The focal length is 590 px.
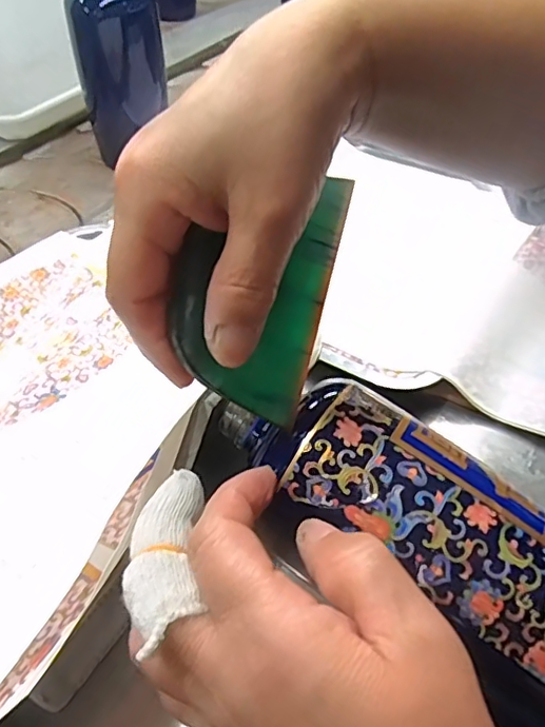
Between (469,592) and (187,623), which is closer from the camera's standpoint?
(187,623)

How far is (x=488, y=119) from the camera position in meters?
0.22

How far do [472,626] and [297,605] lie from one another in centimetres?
7.9

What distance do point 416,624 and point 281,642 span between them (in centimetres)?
3.8

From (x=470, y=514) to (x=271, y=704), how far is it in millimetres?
100

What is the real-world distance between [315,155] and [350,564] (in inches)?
5.04

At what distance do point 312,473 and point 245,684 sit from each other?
0.08 metres

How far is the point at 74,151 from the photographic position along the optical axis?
2.138 feet

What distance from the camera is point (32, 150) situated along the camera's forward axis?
0.64 meters

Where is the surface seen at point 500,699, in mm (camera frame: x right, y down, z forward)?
(84, 124, 221)

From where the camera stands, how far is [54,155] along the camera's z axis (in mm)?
638

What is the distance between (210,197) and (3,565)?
0.726ft

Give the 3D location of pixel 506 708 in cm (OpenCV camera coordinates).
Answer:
(8.6, 12.8, 22.1)

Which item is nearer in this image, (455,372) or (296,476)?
(296,476)

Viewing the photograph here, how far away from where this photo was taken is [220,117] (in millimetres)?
178

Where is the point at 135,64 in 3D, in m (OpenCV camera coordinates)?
(-0.135, -0.293, 0.575)

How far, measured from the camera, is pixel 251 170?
18.2 cm

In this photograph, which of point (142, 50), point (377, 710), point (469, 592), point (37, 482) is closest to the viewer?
point (377, 710)

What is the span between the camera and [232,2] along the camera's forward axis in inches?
39.18

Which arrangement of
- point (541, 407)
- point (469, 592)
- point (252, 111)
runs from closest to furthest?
point (252, 111)
point (469, 592)
point (541, 407)

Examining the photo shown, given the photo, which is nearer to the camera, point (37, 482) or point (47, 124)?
point (37, 482)

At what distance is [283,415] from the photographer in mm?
224

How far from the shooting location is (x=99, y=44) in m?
0.55
